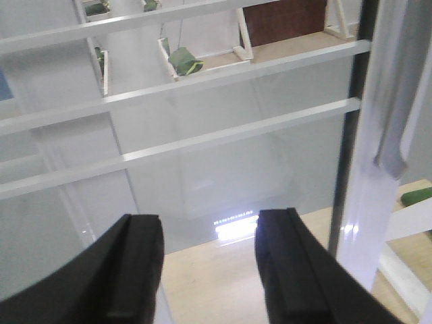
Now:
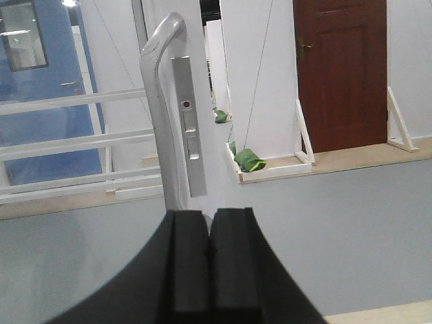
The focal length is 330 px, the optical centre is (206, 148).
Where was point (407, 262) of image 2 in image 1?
hidden
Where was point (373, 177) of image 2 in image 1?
[309, 71]
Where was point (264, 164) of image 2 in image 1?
[201, 65]
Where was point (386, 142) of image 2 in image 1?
[323, 30]
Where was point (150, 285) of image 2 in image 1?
on the gripper
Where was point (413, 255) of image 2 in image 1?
hidden
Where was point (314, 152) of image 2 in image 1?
[253, 46]
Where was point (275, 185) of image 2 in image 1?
[214, 87]
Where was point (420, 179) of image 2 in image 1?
hidden
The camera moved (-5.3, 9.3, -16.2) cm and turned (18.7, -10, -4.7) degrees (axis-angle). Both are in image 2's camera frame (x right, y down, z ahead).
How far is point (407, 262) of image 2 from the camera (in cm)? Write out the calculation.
In image 1: hidden, so can't triangulate
Estimated depth ≈ 154.4 cm
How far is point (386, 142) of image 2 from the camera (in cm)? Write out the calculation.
In image 1: (323, 30)
Lens distortion: small
With the camera's turn undone = (323, 30) rotated by (-18.7, 10, 4.7) degrees = (389, 150)
Disparity in y = 150 − 142 = 8 px, too small to triangulate
Estimated depth ≈ 335.5 cm
